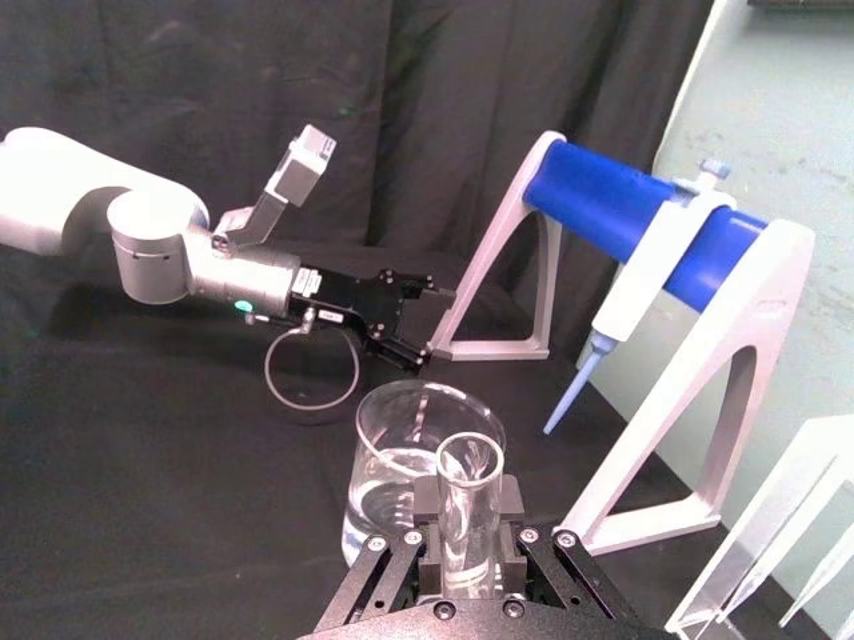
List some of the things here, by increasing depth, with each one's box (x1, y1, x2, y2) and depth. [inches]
white and blue pipette: [543, 160, 735, 435], 14.2 in
clear glass beaker: [342, 380, 506, 565], 14.6 in

